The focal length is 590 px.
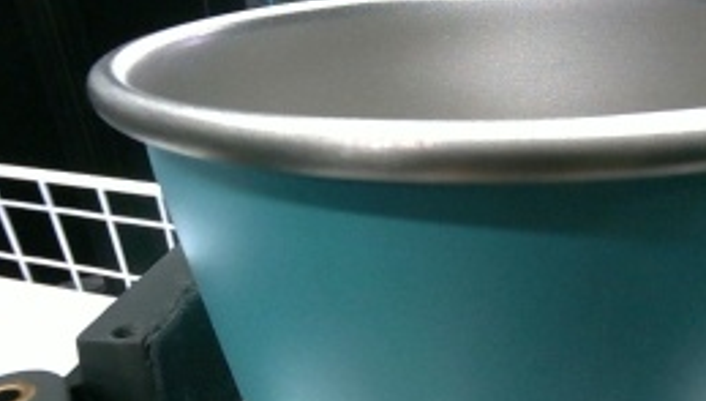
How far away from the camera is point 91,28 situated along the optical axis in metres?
1.282

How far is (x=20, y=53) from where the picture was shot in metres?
1.281

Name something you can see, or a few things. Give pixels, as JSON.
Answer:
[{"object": "cup", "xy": [530, 298]}]

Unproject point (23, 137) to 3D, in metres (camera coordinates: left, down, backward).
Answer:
(0.661, -0.126, -1.308)

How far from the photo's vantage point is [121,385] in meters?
0.072

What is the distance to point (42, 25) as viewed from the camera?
123.9cm

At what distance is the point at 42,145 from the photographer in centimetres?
134.5

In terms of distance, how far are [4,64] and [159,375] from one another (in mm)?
1378

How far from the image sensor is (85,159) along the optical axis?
1.346 meters

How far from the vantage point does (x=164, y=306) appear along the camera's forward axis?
76mm

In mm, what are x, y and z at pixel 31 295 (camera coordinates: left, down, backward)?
(127, 39, -256)

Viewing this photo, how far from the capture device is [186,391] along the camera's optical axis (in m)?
0.077
